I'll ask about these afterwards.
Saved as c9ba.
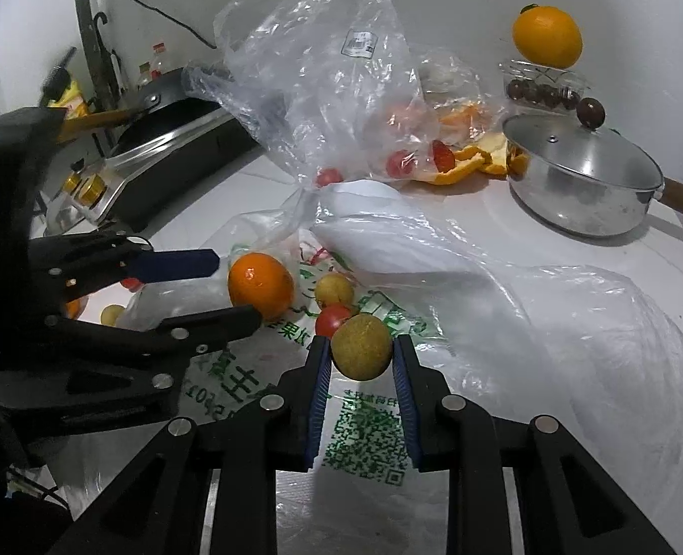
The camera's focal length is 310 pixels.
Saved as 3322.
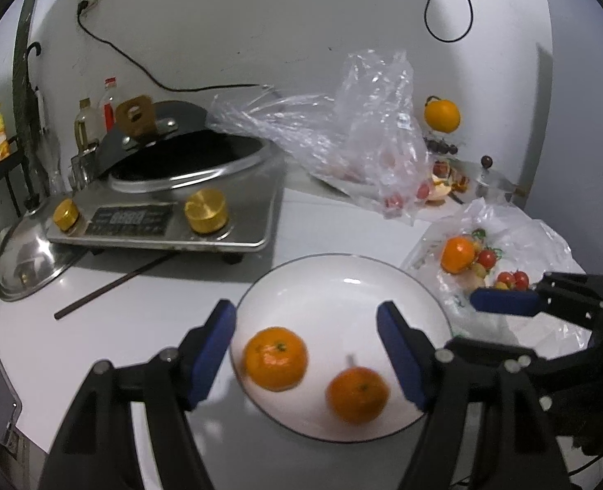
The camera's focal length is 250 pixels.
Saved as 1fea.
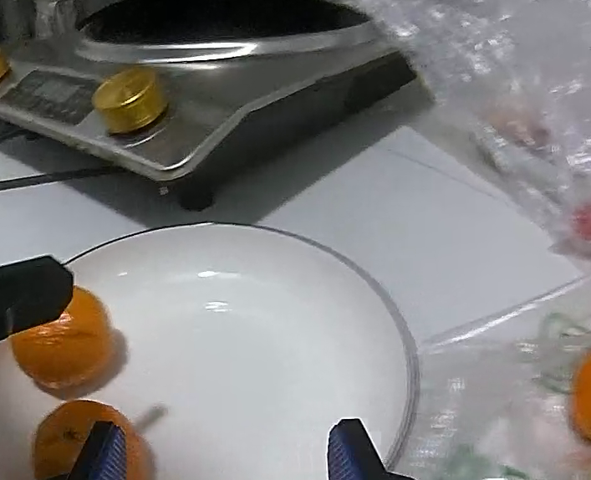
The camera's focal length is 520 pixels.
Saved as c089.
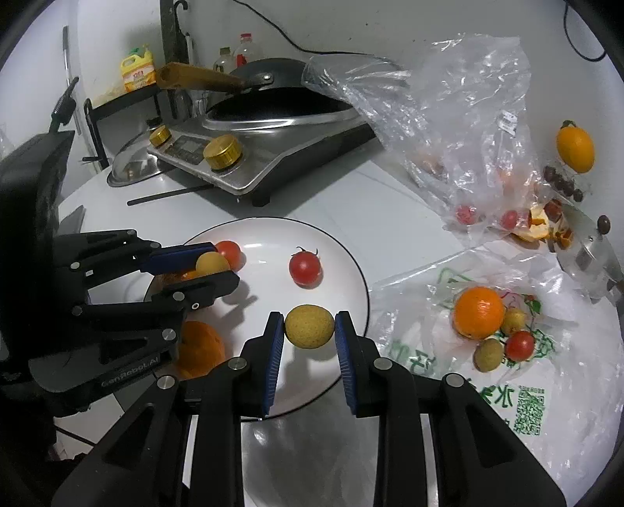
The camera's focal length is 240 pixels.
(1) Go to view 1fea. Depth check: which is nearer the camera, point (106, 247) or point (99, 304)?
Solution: point (99, 304)
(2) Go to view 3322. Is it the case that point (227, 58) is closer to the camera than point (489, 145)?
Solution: yes
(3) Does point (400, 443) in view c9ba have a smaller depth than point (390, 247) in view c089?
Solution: yes
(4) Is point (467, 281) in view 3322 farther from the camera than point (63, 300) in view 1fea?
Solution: yes
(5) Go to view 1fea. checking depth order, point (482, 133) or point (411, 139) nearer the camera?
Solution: point (482, 133)
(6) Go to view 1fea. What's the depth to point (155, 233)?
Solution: 0.254 m
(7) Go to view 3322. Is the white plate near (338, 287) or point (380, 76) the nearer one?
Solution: the white plate near (338, 287)
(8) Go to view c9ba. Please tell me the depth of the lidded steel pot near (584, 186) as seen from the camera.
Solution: 0.170 m
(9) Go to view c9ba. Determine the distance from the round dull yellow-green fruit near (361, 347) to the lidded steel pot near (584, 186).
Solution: 0.204 m
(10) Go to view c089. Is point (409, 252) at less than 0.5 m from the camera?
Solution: yes
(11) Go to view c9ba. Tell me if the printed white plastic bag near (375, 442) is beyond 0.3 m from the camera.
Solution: no
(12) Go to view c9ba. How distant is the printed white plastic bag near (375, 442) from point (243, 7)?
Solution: 0.350 m
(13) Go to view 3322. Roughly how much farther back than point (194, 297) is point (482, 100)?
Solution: 0.311 m
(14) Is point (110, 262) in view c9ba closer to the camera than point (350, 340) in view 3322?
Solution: yes
